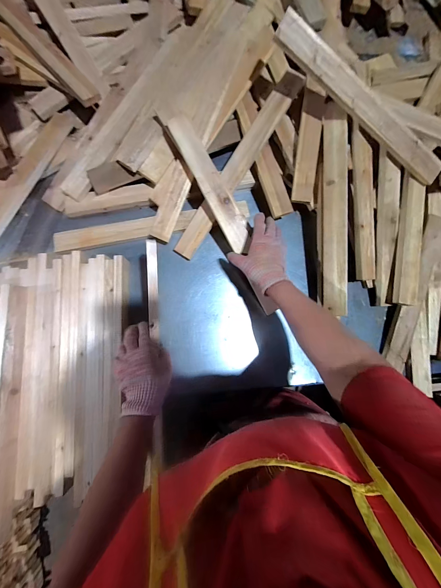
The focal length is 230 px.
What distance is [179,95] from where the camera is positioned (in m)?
0.57

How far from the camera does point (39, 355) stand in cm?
51.1

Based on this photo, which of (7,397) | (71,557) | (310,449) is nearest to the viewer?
(310,449)

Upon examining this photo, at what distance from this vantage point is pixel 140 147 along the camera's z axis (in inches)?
21.29

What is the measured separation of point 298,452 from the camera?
21.9 cm

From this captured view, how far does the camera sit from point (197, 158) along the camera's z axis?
52.3 cm

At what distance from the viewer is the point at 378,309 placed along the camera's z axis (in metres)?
0.65

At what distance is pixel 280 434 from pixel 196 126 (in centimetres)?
64.3

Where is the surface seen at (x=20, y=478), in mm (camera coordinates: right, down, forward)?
(-412, 381, 482)

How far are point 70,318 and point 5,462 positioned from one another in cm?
29.8

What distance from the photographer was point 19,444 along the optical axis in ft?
1.60

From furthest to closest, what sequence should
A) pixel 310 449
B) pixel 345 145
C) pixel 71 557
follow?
pixel 345 145
pixel 71 557
pixel 310 449

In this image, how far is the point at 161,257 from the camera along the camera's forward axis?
0.60m

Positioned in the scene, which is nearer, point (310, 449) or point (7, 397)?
point (310, 449)

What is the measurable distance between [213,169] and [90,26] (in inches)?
23.28

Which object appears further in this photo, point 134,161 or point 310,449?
point 134,161

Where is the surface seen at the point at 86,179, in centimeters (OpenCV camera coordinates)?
(-32.8, -28.0, 57.2)

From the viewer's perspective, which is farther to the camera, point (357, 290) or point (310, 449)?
point (357, 290)

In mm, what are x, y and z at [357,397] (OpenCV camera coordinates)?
(172, 129, 294)

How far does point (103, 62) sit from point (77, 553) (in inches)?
39.99

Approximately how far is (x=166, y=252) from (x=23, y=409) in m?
0.46

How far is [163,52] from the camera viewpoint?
1.958 feet

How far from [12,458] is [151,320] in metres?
0.40
